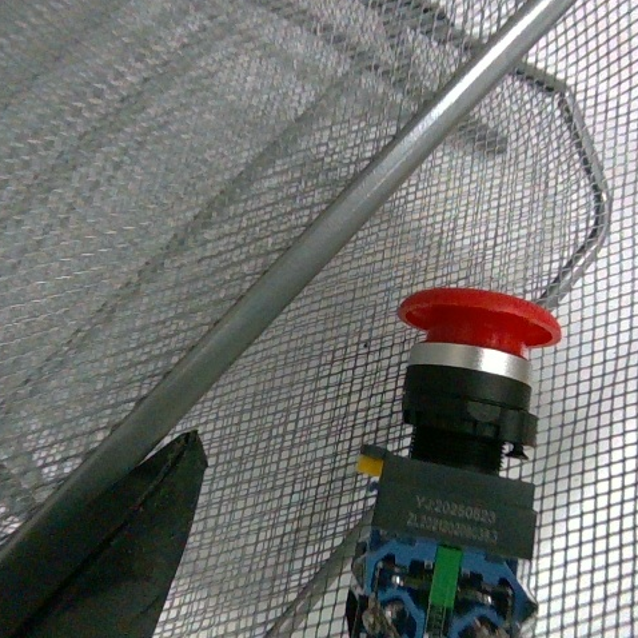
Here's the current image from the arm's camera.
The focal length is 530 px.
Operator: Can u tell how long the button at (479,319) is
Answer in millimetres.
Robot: 34 millimetres.
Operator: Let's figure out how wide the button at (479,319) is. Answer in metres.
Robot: 0.012 metres.
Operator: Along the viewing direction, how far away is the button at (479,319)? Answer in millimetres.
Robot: 110 millimetres.
